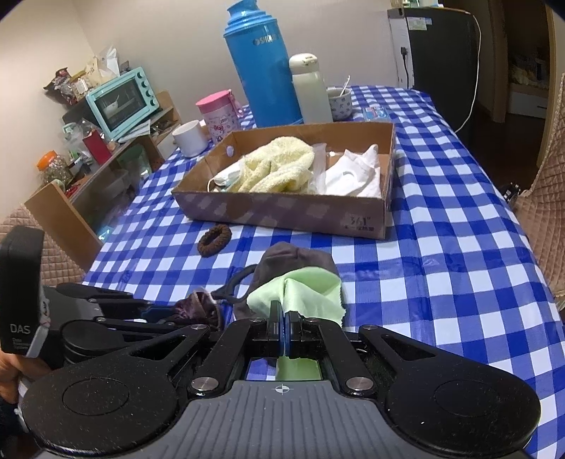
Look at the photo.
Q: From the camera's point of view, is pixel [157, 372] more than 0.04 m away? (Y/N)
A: Y.
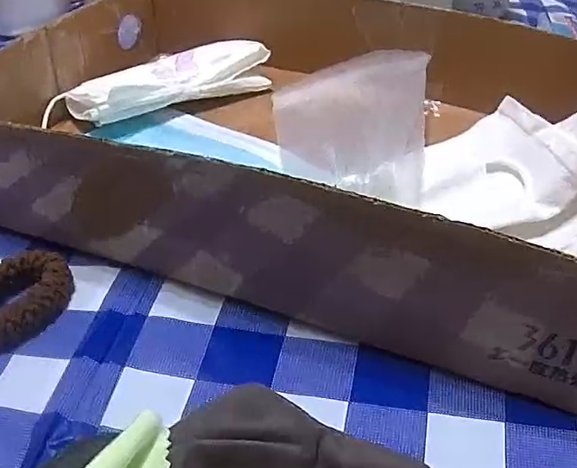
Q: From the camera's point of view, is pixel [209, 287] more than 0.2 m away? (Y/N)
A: Y.
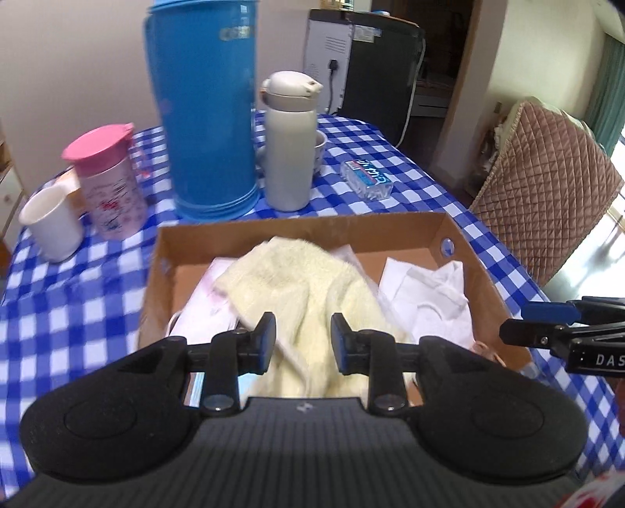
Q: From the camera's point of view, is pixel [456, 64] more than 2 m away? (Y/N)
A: Y.
